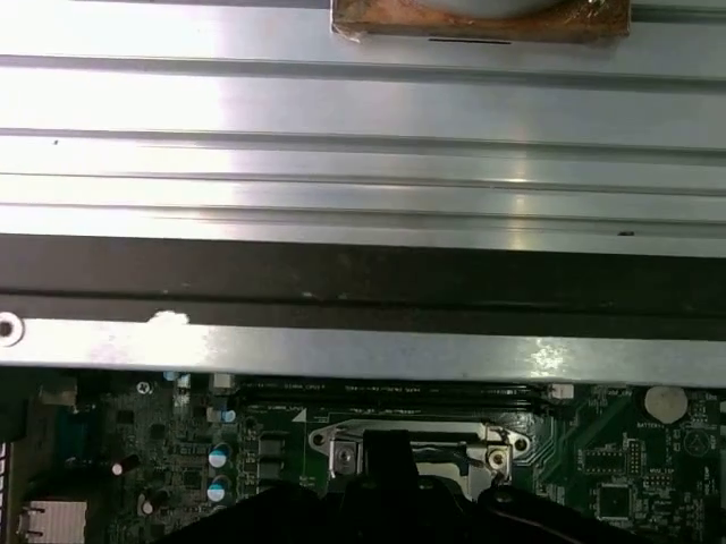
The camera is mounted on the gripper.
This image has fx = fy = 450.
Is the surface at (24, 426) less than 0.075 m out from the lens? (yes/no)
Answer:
No
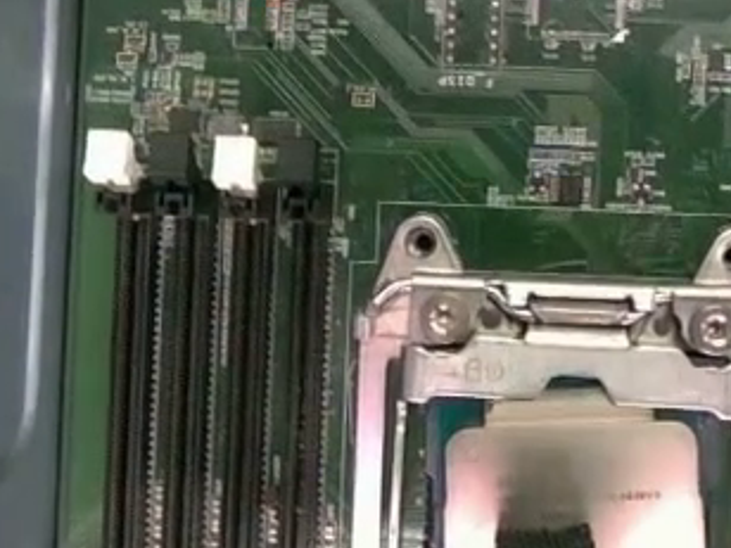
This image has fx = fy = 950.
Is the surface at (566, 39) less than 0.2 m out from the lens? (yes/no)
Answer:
Yes
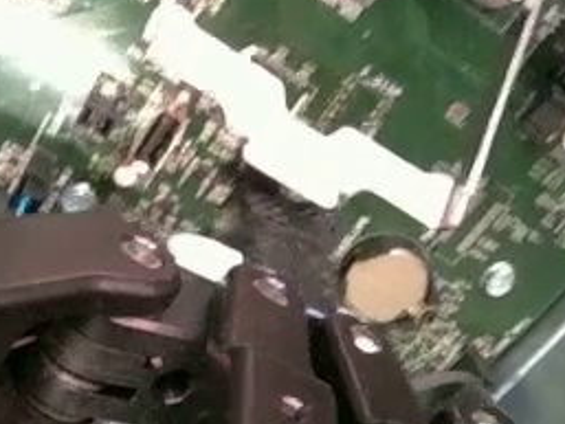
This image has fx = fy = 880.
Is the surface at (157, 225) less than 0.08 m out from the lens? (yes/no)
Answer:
No
